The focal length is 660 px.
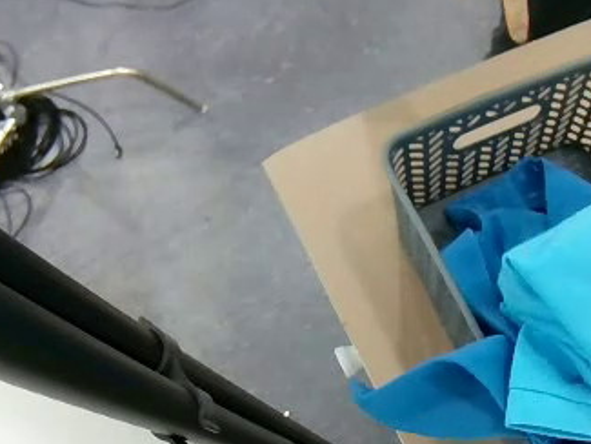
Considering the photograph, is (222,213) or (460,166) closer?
(460,166)

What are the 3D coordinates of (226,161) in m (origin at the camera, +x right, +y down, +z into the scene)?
(-0.177, -0.158, 1.689)

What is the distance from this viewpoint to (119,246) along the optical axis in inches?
64.58

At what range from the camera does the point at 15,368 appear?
0.176m

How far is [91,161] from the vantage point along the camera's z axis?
1.763 meters

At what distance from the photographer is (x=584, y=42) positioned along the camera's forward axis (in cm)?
64.9

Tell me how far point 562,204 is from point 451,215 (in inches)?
3.82

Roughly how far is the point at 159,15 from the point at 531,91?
165.9 cm

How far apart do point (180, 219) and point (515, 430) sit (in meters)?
1.348

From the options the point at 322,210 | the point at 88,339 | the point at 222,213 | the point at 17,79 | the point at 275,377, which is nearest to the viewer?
the point at 88,339

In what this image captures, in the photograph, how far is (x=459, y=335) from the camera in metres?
0.482

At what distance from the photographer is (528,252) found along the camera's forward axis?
1.251 feet

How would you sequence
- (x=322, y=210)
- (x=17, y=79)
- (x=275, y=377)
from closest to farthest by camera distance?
(x=322, y=210)
(x=275, y=377)
(x=17, y=79)

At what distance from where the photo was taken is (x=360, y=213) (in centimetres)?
59.7

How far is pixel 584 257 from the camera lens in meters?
0.363

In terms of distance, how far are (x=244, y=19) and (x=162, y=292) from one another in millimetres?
841

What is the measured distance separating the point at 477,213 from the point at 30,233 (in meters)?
1.469

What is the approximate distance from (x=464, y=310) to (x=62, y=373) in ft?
0.973

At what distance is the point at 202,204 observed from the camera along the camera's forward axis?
164.8 centimetres

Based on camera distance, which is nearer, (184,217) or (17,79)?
(184,217)

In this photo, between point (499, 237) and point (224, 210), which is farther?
point (224, 210)

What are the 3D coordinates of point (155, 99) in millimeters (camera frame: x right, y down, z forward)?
(-392, -349, 1812)

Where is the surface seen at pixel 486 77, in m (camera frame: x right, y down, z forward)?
(0.191, -0.150, 0.643)
